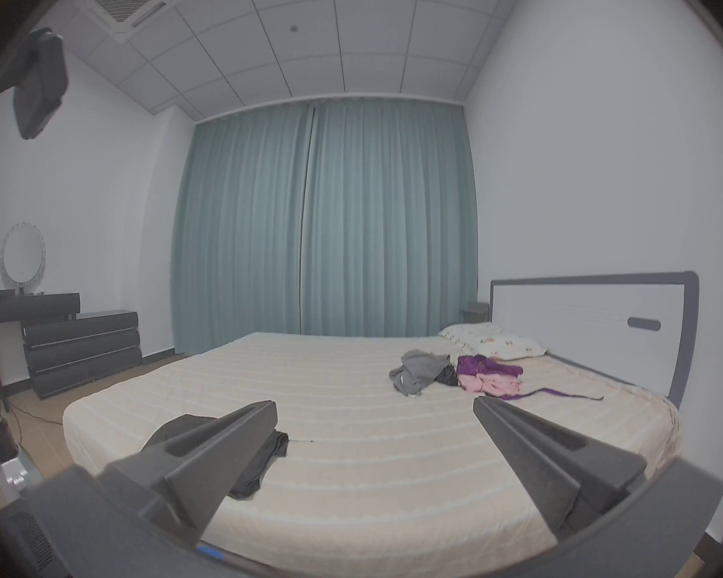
1. Which sits closer to the camera, the point at (384, 417) or the point at (191, 204), in this frame?
the point at (384, 417)
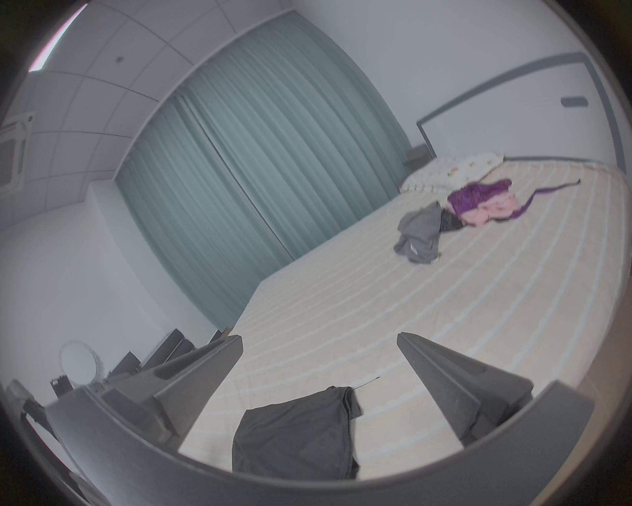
2. Which sits closer to the camera, the point at (318, 289) or the point at (399, 197), in this frame?
the point at (318, 289)
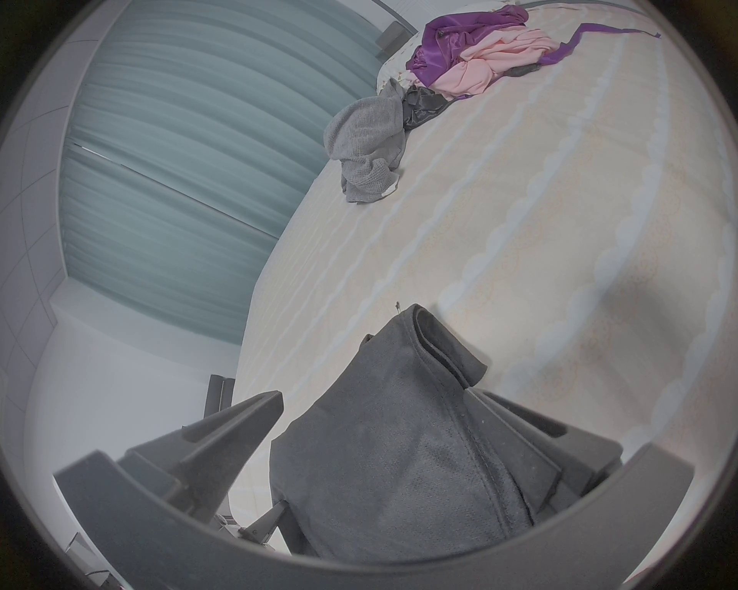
3. Which sits closer to the camera, the point at (238, 326) or the point at (235, 395), in this frame?
the point at (235, 395)
